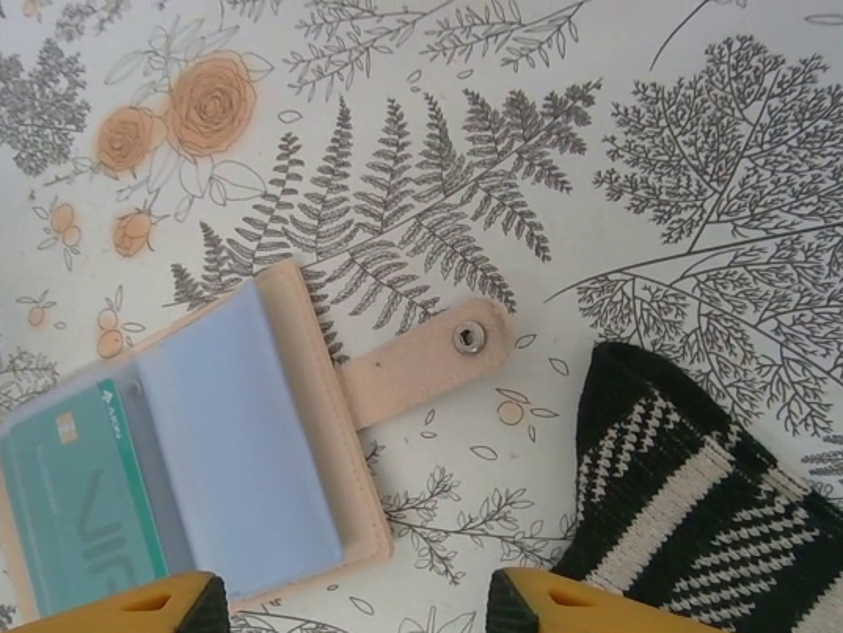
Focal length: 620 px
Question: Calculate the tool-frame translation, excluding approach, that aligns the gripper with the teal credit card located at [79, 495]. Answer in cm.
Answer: Left: 10.3 centimetres; down: 6.9 centimetres

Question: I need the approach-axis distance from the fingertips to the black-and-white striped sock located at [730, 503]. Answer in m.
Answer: ~0.052 metres

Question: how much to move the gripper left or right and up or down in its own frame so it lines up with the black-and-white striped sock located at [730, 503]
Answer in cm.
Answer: Right: 9.1 centimetres; down: 2.2 centimetres

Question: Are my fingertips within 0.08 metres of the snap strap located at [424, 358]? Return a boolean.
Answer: False

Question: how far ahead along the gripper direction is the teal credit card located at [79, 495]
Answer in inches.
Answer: ~4.6 inches

